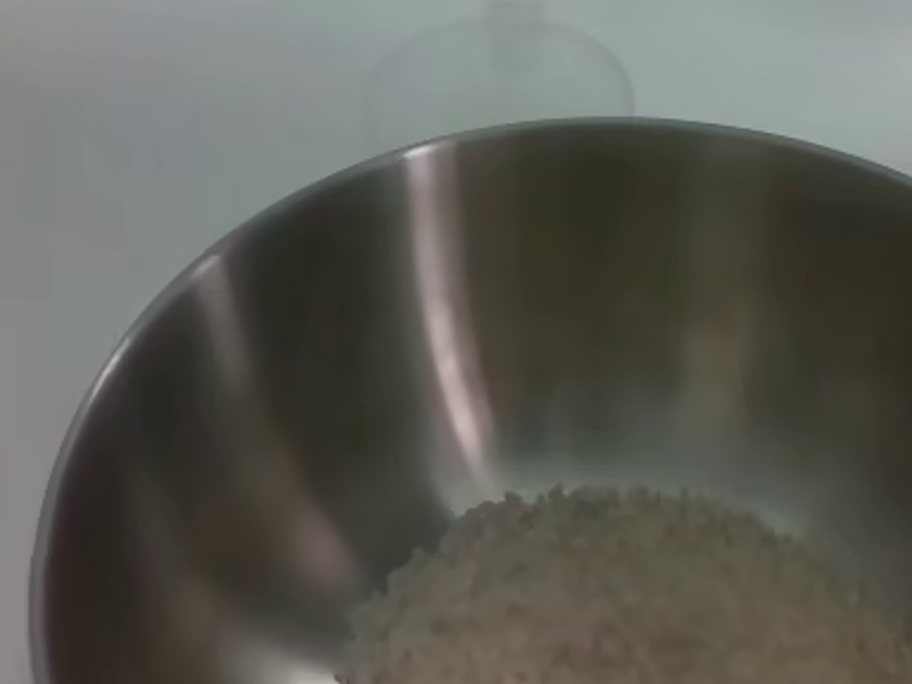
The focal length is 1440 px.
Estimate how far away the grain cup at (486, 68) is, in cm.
50.8
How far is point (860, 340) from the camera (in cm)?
34.1
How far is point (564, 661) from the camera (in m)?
0.336
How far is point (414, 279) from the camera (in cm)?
34.6
